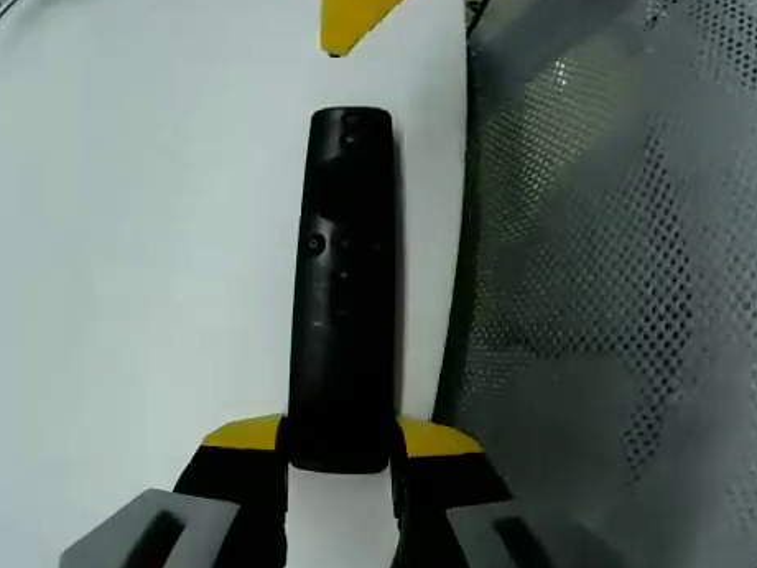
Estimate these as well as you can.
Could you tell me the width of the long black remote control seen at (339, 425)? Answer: The physical width of the long black remote control seen at (339, 425) comes out to 34 mm.
